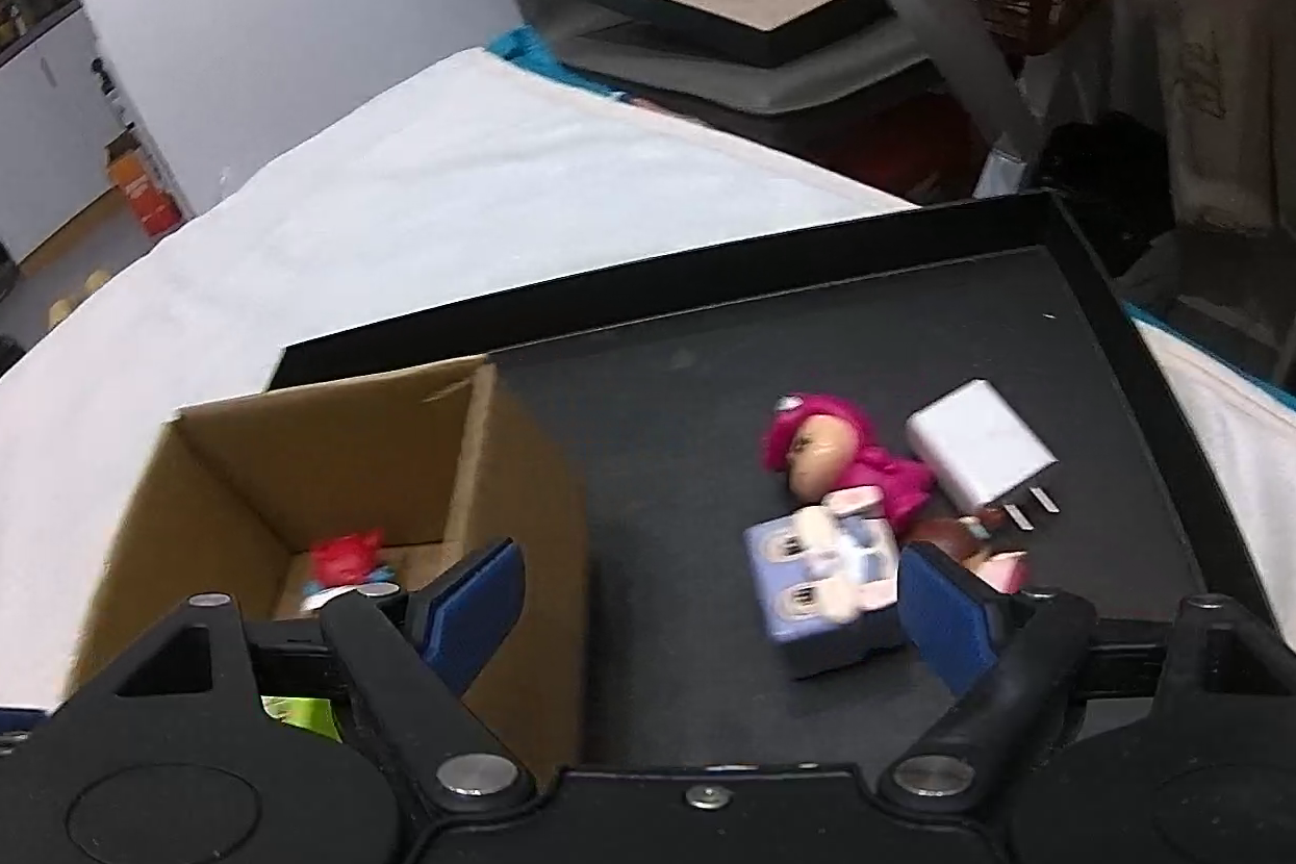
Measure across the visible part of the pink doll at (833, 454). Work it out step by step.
True size ≈ 6.3 cm
Opposite edges: (768, 433), (932, 487)
Size in the image = √((932 - 768)² + (487 - 433)²) = 173 px
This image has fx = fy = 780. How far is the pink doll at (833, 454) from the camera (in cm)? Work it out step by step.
Distance = focal length × true size / size in the image = 780 × 6.3 / 173 = 28.4 cm
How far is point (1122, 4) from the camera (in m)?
0.66
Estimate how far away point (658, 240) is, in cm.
42.5
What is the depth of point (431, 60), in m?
1.57
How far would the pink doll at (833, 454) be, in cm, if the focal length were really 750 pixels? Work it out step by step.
Distance = focal length × true size / size in the image = 750 × 6.3 / 173 = 27.3 cm
